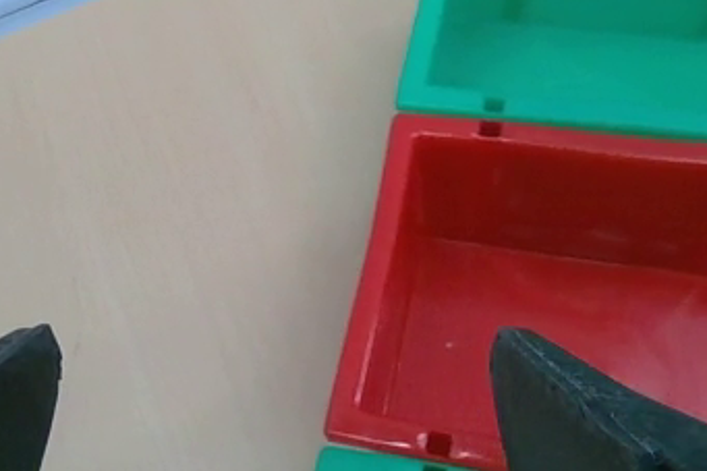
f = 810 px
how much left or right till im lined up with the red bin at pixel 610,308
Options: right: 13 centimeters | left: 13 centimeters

right: 13 centimeters

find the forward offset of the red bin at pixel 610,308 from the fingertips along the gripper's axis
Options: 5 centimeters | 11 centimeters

11 centimeters

